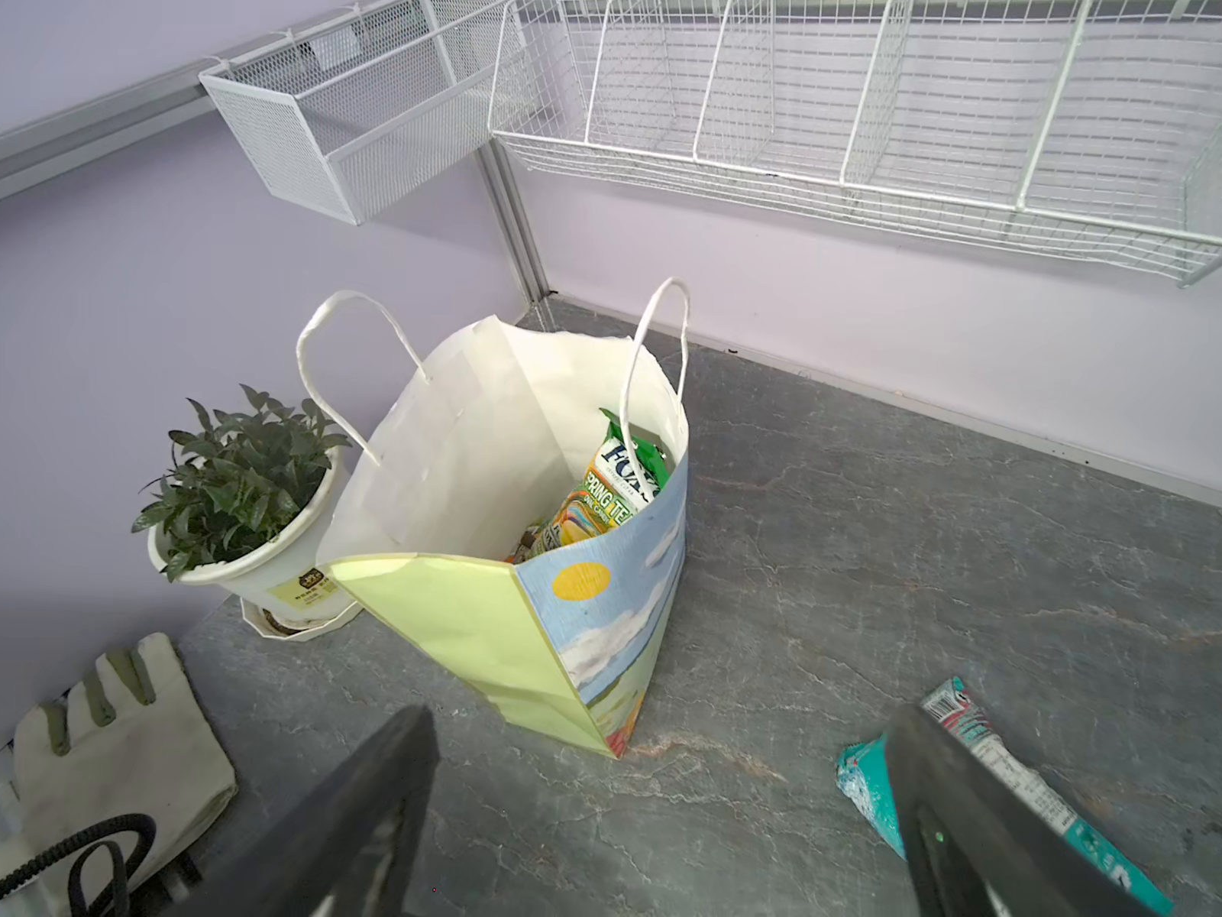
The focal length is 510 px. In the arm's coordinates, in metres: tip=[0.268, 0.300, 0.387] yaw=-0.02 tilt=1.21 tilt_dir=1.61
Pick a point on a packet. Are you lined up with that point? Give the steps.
Packet: pixel (607, 498)
Going straight down, the gripper lands at: (730, 885)
Error right in the picture ≈ -0.063 m
Error up in the picture ≈ 0.201 m
Picture right, in the arm's axes = (cos(yaw), sin(yaw)) = (cos(-0.02), sin(-0.02)) = (1.000, -0.020)
Picture up, in the arm's axes = (-sin(yaw), cos(yaw)) = (0.020, 1.000)
Move = error right × picture right + error up × picture up = -0.063 × (1.000, -0.020) + 0.201 × (0.020, 1.000) = (-0.059, 0.202) m
New position = tip + move = (0.268, 0.300) + (-0.059, 0.202) = (0.209, 0.502) m
Length of the move = √((-0.059)² + 0.202²) = 0.210 m
Lined up (within 0.02 m)? 0.210 ≥ 0.02, so no
